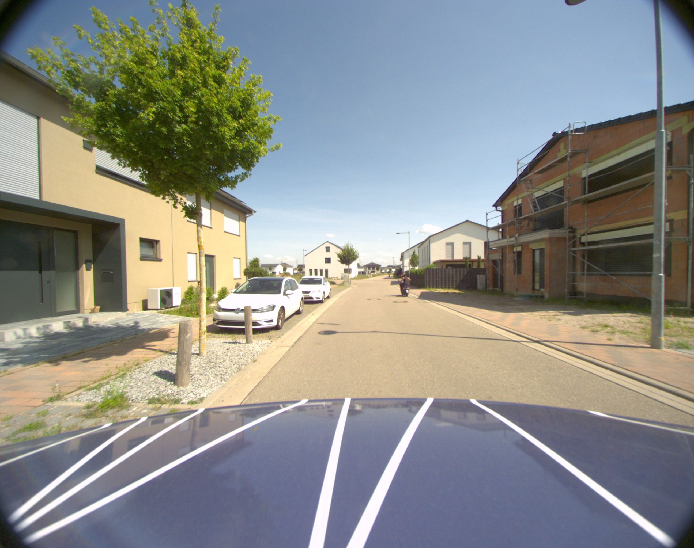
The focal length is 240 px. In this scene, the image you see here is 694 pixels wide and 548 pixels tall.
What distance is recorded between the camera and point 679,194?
731 centimetres

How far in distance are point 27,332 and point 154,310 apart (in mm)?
3291

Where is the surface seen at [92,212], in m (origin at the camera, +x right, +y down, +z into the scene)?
(-7.79, -1.96, 7.41)

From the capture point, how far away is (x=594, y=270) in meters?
9.92

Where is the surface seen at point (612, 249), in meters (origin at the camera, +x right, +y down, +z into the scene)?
(8.97, -0.93, 8.27)

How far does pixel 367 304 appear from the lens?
1304 centimetres

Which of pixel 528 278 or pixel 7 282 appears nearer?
pixel 7 282

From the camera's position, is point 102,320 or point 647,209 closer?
point 102,320

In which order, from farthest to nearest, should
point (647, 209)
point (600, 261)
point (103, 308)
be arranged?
point (600, 261) → point (647, 209) → point (103, 308)

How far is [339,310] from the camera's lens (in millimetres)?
11179

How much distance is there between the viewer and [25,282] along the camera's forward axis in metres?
6.00

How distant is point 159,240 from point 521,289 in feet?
61.1

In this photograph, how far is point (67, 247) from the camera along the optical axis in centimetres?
710

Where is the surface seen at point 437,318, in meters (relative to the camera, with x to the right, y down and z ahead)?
(3.19, 1.49, 8.68)

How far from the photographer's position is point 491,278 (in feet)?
64.4

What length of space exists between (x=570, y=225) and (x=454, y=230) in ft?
63.3

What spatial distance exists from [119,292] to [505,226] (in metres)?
18.3

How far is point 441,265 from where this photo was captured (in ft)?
98.9

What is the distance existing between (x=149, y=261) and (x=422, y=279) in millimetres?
19802

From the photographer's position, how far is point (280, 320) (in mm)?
6902

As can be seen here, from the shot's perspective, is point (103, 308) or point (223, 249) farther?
point (223, 249)

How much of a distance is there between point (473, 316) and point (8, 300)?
12787 millimetres

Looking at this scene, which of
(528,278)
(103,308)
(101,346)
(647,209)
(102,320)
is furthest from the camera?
(528,278)
